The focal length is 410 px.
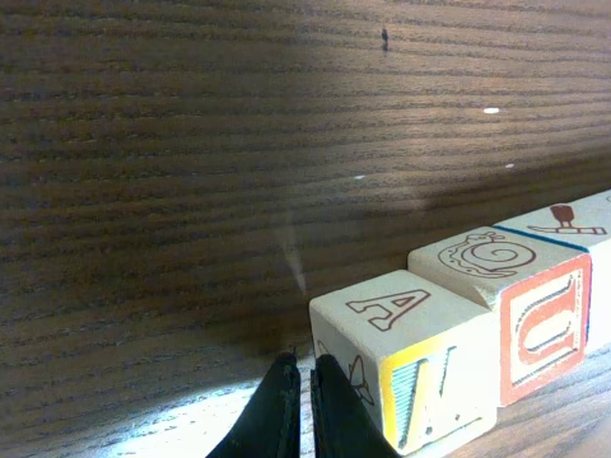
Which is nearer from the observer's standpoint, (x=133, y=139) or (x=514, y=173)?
(x=133, y=139)

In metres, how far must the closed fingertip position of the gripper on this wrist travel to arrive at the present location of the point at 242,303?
0.022

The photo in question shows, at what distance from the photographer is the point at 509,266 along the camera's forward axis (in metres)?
0.097

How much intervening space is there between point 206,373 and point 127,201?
4.3 centimetres

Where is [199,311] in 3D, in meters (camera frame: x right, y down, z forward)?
(-0.024, 0.018, 0.092)

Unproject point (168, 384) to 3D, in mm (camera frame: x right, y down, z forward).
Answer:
(-31, 35, 93)

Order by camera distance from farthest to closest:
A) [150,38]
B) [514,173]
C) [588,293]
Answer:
[514,173] > [588,293] > [150,38]

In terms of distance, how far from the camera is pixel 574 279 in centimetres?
9.8

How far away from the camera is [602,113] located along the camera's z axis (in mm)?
136

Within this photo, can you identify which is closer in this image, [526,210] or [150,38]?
[150,38]

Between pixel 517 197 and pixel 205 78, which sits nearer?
pixel 205 78

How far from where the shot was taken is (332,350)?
95 mm

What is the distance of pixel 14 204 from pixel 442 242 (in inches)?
3.97

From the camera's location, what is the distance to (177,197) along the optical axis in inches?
3.36

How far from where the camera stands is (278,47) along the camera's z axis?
8.7 cm

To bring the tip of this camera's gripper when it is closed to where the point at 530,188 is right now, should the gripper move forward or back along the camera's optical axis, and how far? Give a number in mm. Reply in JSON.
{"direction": "forward", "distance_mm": 34}

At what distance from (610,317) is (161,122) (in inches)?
4.73

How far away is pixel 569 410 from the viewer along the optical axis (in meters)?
0.166

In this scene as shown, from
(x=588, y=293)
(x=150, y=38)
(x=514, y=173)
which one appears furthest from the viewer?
(x=514, y=173)

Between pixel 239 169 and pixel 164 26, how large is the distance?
0.101 ft

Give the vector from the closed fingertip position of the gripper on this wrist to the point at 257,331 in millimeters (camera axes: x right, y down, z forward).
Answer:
(-11, -9, 4)

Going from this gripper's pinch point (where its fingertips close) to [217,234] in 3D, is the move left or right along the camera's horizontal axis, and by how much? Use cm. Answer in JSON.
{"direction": "left", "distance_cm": 1.9}

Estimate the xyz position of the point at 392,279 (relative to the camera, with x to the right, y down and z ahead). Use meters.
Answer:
(0.023, 0.013, 0.109)

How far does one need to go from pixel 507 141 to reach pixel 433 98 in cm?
3.1

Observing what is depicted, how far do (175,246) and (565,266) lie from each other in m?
0.089

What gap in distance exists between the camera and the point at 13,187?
0.240 feet

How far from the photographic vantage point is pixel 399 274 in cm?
11.1
